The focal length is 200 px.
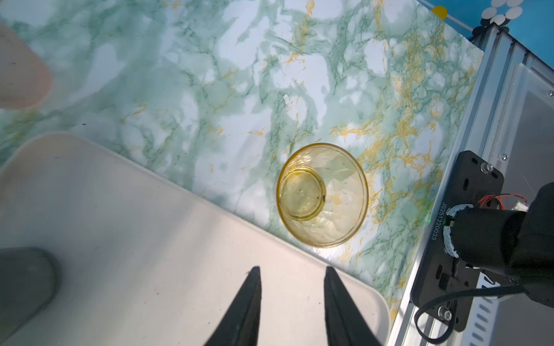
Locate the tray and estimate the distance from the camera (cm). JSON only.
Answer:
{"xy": [145, 227], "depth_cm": 20.5}

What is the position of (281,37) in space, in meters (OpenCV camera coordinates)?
(0.006, -0.155, 0.242)

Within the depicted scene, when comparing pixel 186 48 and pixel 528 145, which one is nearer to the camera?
pixel 186 48

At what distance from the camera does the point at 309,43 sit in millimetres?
246

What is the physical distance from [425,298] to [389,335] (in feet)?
0.182

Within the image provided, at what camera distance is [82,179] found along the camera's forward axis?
20.1 centimetres

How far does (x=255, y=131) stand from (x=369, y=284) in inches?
8.07

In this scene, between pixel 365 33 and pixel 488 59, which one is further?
pixel 488 59

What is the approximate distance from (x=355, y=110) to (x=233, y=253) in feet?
0.677

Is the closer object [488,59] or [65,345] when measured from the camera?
[65,345]

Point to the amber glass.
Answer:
(322, 196)

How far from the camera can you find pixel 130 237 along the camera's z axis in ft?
0.665

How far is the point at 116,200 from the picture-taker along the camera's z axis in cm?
20.3

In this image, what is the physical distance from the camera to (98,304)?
196mm

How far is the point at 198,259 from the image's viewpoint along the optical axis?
8.20 inches

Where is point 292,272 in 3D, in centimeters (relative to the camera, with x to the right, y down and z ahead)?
(1.8, 9.5, 21.8)

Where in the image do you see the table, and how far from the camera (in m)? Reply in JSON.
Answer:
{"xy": [240, 85], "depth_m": 0.230}

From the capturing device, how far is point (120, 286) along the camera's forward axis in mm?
199

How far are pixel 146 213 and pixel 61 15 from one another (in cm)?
20.5

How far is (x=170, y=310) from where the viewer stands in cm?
20.2
